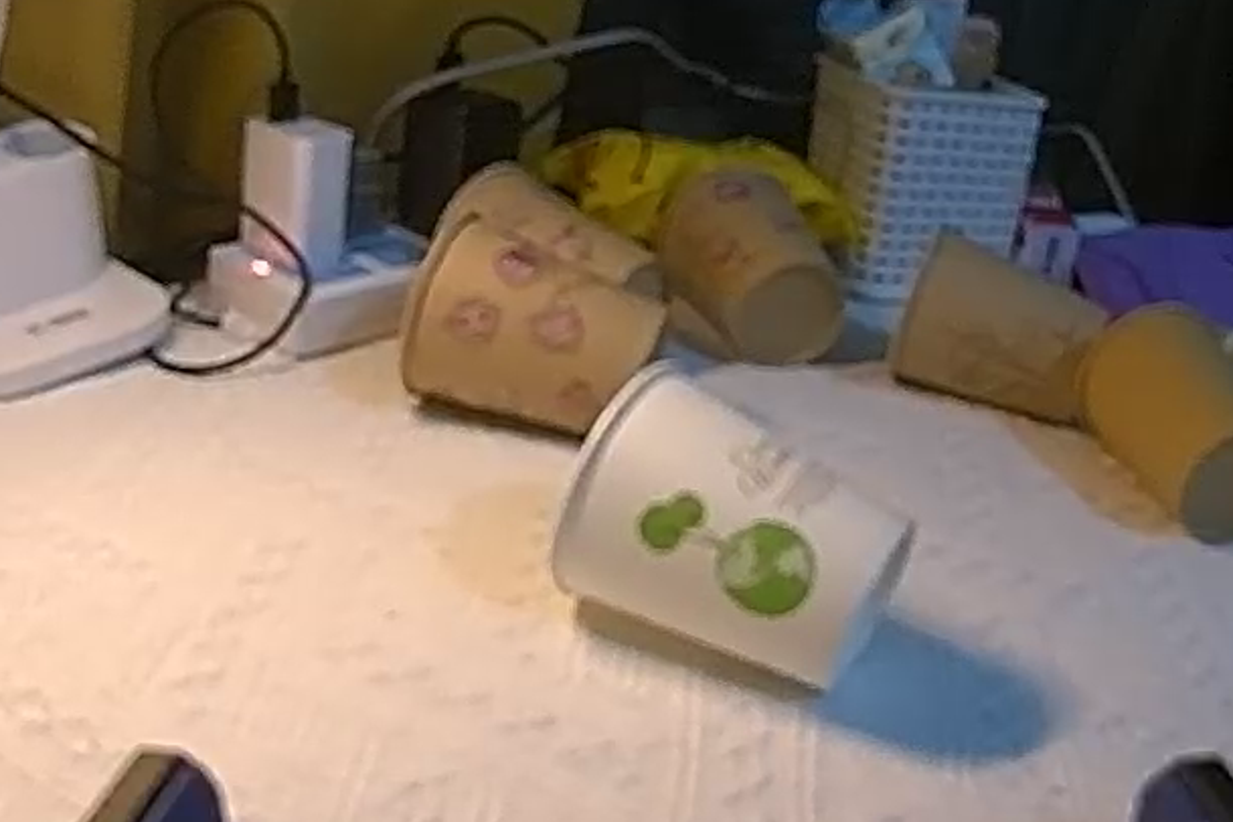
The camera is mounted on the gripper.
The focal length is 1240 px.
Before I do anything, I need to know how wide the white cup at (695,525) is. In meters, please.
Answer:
0.057
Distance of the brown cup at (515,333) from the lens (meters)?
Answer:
0.426
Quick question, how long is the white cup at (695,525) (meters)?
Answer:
0.087
